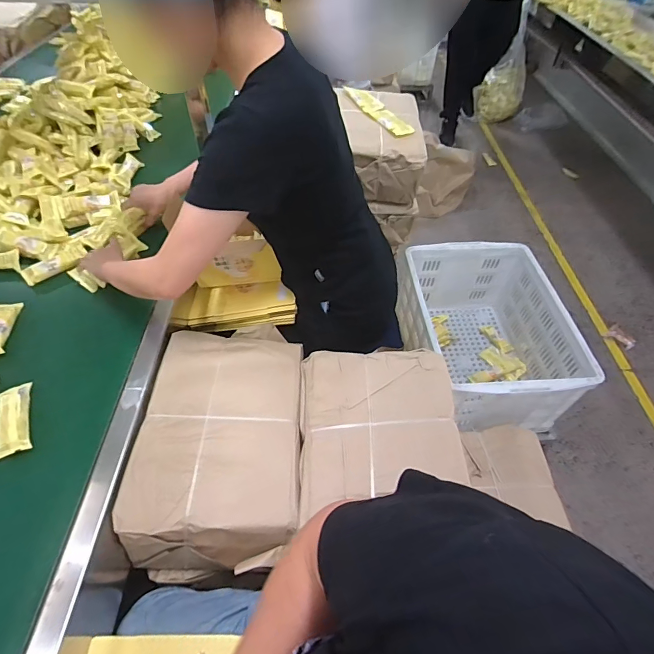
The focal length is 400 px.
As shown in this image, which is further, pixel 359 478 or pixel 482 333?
pixel 482 333

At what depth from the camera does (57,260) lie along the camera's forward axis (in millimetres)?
879

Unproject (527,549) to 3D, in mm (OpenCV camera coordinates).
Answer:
(105, 116, 210)

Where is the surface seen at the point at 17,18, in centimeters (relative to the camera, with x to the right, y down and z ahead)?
(-136.8, -136.1, 177.2)

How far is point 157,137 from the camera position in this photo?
1.311 meters

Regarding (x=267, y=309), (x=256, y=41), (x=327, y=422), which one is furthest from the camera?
(x=267, y=309)

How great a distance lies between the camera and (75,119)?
1.212m

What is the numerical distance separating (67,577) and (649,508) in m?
1.623

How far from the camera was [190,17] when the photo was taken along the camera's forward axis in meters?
0.505

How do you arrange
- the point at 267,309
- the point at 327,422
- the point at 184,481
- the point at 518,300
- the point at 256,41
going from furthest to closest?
the point at 518,300, the point at 267,309, the point at 327,422, the point at 184,481, the point at 256,41

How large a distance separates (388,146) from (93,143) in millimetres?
873

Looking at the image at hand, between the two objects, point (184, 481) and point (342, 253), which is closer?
point (184, 481)

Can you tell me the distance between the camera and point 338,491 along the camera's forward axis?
0.632 m

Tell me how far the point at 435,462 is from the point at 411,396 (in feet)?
0.414

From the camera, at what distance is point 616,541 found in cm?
124.7

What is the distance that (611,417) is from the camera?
5.031ft

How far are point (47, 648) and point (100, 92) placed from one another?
4.689ft

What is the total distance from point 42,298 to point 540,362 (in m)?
1.385

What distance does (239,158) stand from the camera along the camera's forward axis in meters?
0.571

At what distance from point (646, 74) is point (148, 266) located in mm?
2115

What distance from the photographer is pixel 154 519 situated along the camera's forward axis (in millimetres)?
588

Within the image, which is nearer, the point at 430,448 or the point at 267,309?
the point at 430,448

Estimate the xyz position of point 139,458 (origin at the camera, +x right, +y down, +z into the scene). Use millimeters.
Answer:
(-297, 209, 638)
